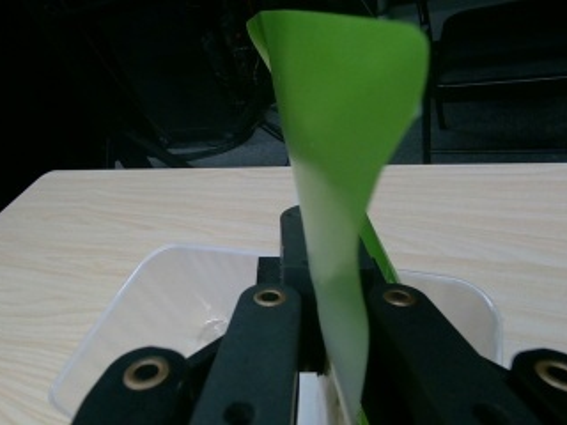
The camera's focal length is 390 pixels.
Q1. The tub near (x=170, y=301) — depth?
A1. The camera is separated from the tub near (x=170, y=301) by 309 millimeters.

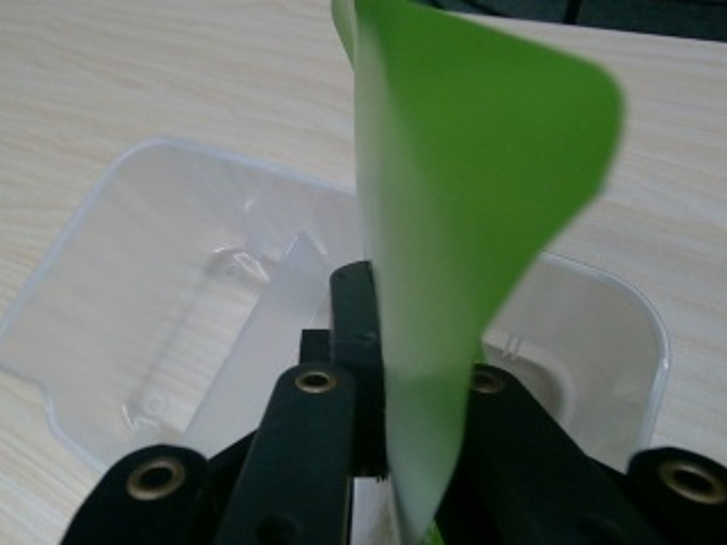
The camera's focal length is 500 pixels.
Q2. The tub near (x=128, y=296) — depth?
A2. The camera is separated from the tub near (x=128, y=296) by 256 millimeters.

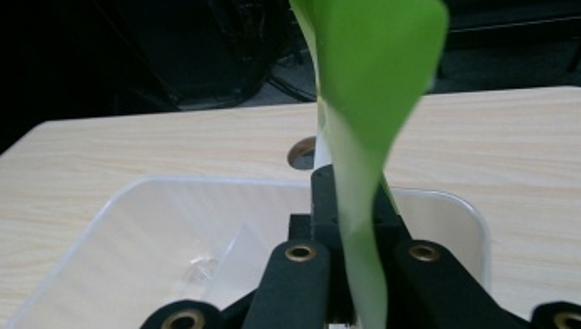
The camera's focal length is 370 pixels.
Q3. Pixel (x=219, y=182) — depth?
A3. The camera is separated from pixel (x=219, y=182) by 235 millimeters.

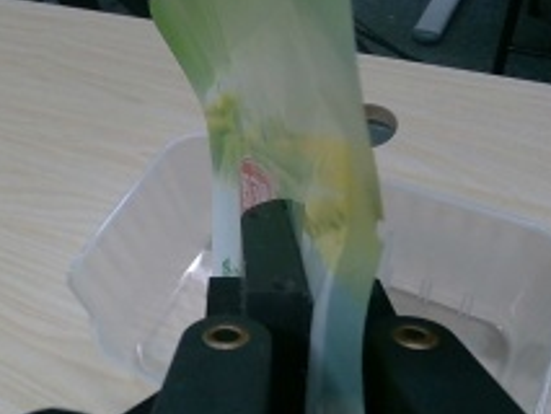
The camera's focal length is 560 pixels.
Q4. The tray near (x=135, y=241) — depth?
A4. The camera is separated from the tray near (x=135, y=241) by 345 millimeters.

